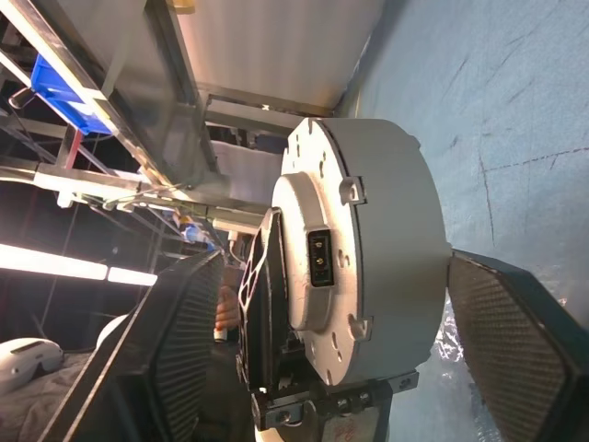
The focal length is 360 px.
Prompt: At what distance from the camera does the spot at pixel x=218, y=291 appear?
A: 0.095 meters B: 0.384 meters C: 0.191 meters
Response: A

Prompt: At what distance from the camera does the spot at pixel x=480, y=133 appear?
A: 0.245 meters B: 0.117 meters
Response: A

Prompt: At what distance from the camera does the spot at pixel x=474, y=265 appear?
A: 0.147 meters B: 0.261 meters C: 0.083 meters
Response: C

